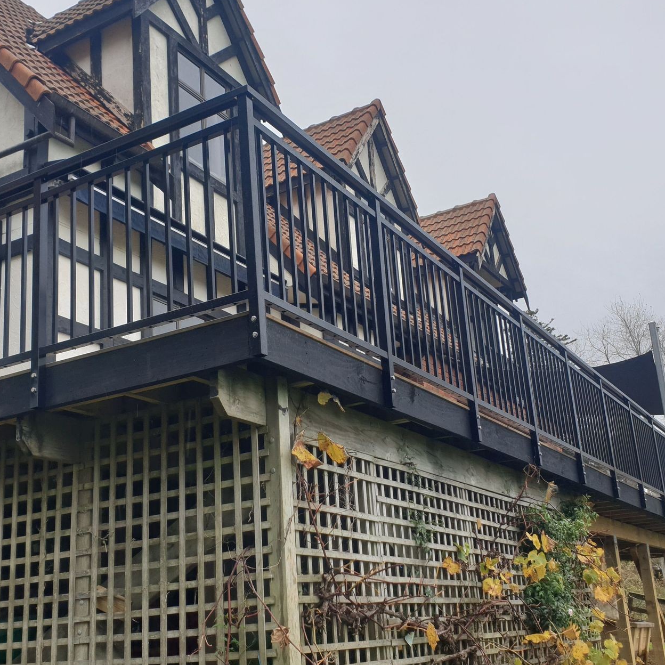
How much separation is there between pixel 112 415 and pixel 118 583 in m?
1.03

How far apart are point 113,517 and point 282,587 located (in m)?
1.29

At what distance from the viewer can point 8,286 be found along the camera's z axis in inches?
216

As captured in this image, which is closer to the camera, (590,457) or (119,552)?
(119,552)

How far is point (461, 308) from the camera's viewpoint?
740cm

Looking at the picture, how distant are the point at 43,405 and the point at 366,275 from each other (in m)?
2.42

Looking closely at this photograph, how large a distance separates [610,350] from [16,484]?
102ft

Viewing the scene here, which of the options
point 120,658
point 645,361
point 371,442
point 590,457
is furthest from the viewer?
point 645,361

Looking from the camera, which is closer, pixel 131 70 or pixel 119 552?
pixel 119 552

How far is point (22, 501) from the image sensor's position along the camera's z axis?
19.7 feet

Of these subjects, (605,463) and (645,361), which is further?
(645,361)

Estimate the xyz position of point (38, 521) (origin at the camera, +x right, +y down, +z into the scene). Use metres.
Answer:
(-2.02, 1.29, 6.11)

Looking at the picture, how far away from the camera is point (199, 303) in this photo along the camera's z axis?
474 centimetres

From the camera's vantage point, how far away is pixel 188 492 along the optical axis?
516 cm

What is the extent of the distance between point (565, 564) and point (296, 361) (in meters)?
5.09

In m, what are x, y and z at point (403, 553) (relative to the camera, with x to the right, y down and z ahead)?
(0.48, 1.51, 6.15)

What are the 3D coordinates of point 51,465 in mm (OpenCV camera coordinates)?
(-1843, 875, 5858)

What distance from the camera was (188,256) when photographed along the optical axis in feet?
15.7

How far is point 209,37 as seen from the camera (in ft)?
39.0

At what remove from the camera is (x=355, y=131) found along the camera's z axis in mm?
14084

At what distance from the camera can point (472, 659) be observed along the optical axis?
655 cm

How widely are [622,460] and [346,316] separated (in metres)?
6.69

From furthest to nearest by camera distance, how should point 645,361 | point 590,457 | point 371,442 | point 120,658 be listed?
point 645,361, point 590,457, point 371,442, point 120,658
